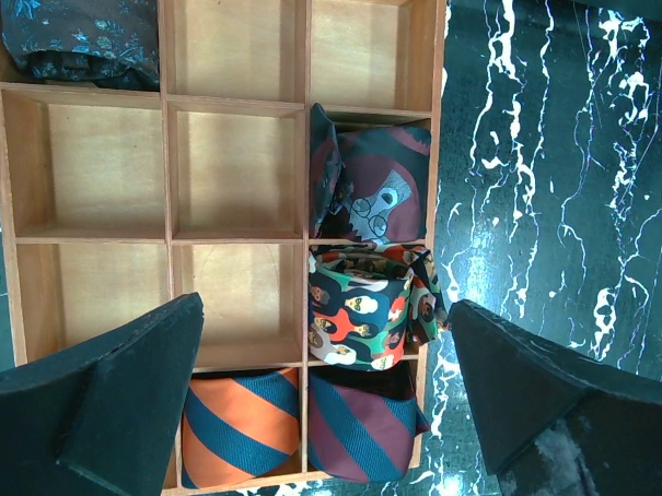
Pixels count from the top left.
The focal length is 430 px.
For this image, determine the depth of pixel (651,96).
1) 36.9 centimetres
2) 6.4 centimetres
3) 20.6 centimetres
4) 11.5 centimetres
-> 1) 36.9 centimetres
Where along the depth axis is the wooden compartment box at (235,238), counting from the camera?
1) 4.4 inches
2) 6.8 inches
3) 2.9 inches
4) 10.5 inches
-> 4) 10.5 inches
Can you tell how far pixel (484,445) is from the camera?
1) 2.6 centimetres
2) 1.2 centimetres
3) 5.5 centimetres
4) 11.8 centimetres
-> 4) 11.8 centimetres
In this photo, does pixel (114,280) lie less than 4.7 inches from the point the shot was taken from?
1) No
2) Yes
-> 1) No
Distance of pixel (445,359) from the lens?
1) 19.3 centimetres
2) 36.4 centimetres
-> 2) 36.4 centimetres
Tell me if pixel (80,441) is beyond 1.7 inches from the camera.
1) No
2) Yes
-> 2) Yes
